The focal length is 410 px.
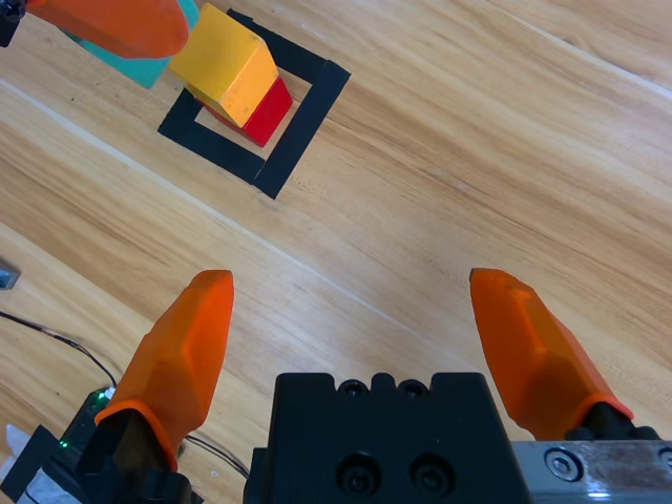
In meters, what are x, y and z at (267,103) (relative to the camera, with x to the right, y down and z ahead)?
(-0.042, -0.097, 0.253)

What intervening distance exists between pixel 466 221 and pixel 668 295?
13.5 centimetres

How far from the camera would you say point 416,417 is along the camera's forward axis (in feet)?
0.243

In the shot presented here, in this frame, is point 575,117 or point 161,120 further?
point 161,120

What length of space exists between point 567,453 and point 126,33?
163 mm

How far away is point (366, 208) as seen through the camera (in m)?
0.281

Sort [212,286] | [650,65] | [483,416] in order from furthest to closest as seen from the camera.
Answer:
[650,65], [212,286], [483,416]

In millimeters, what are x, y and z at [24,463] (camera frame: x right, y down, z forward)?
(-227, 148, 298)

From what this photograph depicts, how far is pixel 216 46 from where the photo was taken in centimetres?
21.0

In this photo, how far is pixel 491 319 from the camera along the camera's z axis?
0.128 m

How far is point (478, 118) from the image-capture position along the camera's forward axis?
0.275 metres

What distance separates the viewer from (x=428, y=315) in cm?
27.5

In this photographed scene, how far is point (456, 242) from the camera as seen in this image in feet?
0.900

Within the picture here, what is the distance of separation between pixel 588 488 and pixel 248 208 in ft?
0.835

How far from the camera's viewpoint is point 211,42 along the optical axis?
0.689 ft

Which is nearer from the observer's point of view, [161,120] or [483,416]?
[483,416]

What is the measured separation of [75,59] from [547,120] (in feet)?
1.125

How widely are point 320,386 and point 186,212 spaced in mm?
244

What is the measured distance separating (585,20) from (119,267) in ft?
1.191

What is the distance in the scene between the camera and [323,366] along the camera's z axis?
0.919 ft

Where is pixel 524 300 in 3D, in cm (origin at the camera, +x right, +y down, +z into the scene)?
(5.3, 1.1, 11.6)

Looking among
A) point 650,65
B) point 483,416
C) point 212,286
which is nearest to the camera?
point 483,416

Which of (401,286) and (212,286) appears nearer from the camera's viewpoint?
(212,286)
